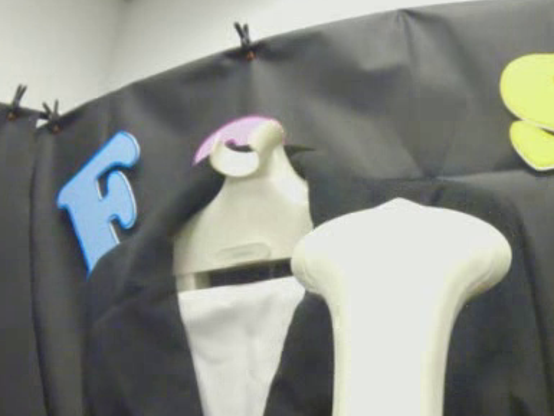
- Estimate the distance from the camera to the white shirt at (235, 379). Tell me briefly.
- Estimated at 31.5 cm.
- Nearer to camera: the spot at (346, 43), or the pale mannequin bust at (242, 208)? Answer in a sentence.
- The pale mannequin bust at (242, 208) is nearer the lens.
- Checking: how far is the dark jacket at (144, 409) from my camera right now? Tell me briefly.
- Maybe 31.8 cm.
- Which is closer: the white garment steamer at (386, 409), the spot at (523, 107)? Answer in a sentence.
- The nearer one is the white garment steamer at (386, 409).
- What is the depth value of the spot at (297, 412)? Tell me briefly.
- Roughly 26.2 cm from the viewpoint.
